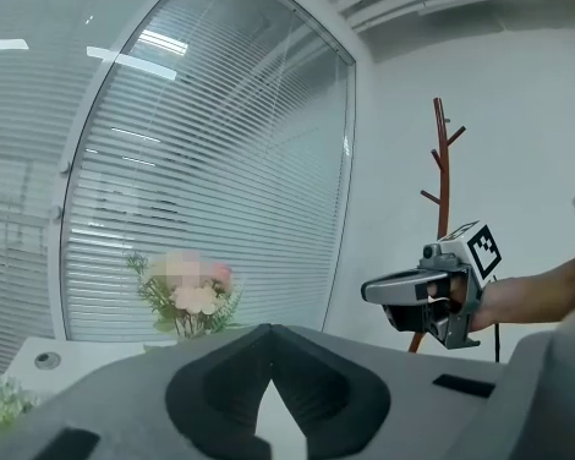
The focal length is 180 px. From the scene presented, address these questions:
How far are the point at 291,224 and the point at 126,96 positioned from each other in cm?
71.2

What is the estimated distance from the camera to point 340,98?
0.989 metres

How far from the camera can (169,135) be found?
0.424 meters

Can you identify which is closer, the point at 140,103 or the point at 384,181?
the point at 140,103

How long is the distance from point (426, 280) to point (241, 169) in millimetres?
577

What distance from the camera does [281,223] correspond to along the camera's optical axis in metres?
0.734

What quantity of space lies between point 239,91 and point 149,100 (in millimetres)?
306

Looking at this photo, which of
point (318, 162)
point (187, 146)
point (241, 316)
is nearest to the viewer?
point (187, 146)

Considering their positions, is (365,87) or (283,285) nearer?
(283,285)

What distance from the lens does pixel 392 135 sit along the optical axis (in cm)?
95.7

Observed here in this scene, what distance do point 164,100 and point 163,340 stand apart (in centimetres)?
70.7

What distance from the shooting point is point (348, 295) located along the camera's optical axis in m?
0.954

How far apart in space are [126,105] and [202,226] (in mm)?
407

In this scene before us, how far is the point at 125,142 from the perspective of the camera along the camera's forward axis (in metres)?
0.346

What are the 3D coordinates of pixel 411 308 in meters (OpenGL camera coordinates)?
(0.174, -0.107, -0.221)

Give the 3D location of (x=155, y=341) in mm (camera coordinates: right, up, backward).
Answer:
(-383, -332, -413)

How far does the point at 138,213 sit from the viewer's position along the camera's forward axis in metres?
0.392

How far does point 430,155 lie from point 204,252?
117.0 cm

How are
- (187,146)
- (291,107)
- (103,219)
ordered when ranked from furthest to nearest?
(291,107), (187,146), (103,219)

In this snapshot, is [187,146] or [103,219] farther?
[187,146]

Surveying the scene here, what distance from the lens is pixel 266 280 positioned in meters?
0.698

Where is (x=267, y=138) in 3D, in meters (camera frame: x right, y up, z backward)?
(-0.072, 0.344, -0.652)

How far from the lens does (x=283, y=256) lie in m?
0.750
